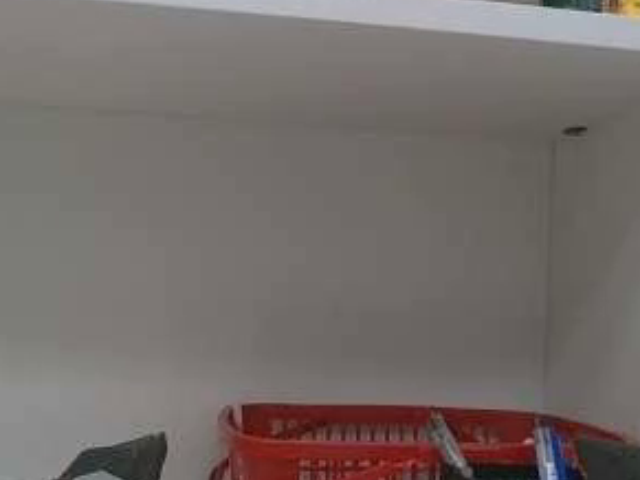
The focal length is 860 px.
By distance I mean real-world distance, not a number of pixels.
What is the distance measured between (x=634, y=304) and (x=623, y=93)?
13.3cm

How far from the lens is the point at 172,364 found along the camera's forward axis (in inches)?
24.77

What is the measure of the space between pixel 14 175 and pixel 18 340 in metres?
0.119

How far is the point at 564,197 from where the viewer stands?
0.657 meters

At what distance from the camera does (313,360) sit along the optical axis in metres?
0.644

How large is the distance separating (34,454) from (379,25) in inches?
15.51

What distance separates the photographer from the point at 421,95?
551mm

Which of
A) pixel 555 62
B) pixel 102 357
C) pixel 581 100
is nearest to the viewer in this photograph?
pixel 555 62

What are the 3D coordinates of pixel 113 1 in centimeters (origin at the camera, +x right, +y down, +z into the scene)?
(-9.7, -11.2, 40.6)

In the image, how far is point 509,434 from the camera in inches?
25.29

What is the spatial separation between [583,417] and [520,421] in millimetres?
56

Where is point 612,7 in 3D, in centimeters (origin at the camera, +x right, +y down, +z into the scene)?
(17.0, -13.5, 50.1)

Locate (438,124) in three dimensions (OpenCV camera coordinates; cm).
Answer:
(8.6, -8.4, 63.0)

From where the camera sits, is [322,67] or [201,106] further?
[201,106]

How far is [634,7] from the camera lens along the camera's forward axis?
481mm

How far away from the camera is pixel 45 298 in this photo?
62.1 centimetres

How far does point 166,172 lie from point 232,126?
0.197 feet

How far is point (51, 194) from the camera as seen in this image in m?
0.627

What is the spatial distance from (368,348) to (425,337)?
1.78 inches

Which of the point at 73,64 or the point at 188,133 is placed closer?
the point at 73,64

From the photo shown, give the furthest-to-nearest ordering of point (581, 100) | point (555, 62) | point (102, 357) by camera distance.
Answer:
point (102, 357) > point (581, 100) > point (555, 62)

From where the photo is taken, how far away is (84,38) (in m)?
0.466

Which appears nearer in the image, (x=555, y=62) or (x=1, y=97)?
(x=555, y=62)
